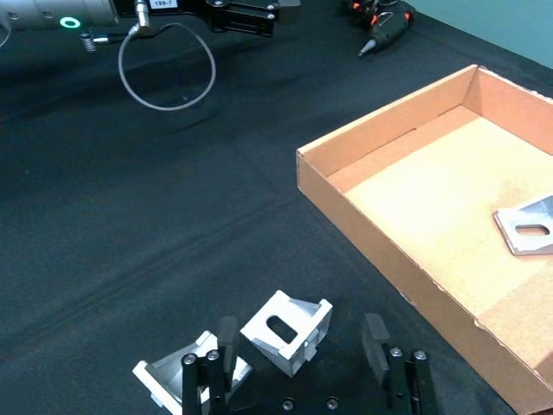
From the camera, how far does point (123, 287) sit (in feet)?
0.742

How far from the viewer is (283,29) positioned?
45.6 centimetres

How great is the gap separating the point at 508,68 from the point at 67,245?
1.525 feet

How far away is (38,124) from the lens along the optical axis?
0.342 metres

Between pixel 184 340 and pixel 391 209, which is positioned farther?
pixel 391 209

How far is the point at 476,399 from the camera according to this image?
0.582 feet

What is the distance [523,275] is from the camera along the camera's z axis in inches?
8.59

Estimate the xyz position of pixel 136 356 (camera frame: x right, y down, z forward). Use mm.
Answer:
(-82, 87, 198)

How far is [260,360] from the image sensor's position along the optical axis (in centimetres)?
19.4

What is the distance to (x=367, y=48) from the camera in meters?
0.393

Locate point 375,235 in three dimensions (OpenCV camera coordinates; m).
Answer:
(0.061, 0.017, 0.208)

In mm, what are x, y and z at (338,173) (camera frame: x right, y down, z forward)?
(52, -29, 281)

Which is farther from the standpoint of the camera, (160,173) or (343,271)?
(160,173)

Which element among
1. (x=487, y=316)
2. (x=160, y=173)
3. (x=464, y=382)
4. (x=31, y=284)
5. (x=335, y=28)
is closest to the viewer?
(x=464, y=382)

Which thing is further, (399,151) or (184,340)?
(399,151)

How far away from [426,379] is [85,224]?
0.818 ft

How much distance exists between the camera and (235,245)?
244mm

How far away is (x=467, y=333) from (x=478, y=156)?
176 millimetres

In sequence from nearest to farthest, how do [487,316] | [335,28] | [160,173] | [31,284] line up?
[487,316]
[31,284]
[160,173]
[335,28]

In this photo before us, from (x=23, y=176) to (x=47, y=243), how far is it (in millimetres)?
87

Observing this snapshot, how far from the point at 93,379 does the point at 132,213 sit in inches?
4.74

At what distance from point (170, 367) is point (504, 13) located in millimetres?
634

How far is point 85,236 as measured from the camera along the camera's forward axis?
9.98 inches
